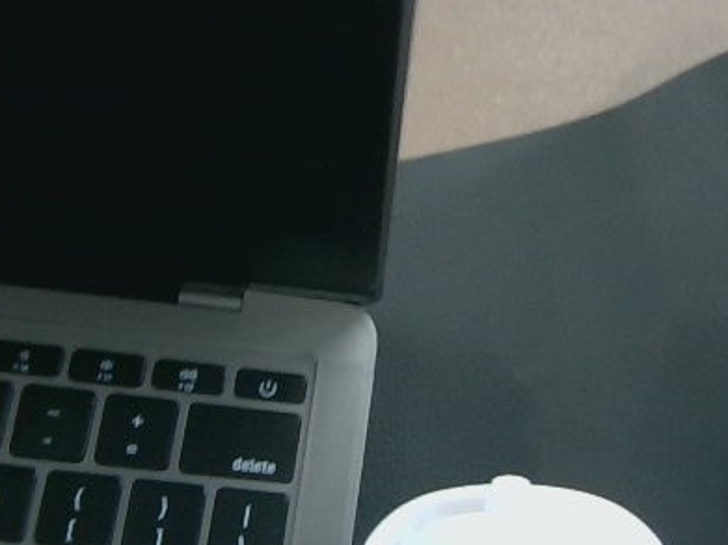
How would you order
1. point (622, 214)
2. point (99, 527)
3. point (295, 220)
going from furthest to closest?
point (622, 214), point (99, 527), point (295, 220)

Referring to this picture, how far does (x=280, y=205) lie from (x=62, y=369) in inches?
3.06

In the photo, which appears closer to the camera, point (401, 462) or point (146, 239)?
point (146, 239)

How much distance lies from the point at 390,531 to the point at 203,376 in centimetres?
8.6

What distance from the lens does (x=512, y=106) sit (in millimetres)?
238

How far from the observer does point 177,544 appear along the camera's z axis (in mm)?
202

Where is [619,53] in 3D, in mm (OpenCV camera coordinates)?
(73, -63, 243)

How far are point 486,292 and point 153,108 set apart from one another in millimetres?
108

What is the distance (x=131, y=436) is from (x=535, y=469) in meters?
0.10

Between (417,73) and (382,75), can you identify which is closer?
(382,75)

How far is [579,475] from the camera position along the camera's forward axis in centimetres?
21.2

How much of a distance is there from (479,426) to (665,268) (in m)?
0.06

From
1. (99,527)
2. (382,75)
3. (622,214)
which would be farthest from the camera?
(622,214)

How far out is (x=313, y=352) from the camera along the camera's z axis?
0.699 feet

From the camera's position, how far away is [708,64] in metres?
0.22

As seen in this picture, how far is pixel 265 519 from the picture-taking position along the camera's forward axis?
0.668ft

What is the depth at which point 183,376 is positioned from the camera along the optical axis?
0.694 ft

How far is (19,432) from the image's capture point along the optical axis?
208 mm

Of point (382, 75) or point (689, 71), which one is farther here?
point (689, 71)

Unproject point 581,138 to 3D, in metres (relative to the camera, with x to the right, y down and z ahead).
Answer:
(0.059, -0.037, 0.233)

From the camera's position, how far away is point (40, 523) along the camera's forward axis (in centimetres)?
20.4

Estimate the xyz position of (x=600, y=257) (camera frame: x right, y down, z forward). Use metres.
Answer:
(0.062, -0.004, 0.224)

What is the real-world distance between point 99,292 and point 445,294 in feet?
0.28
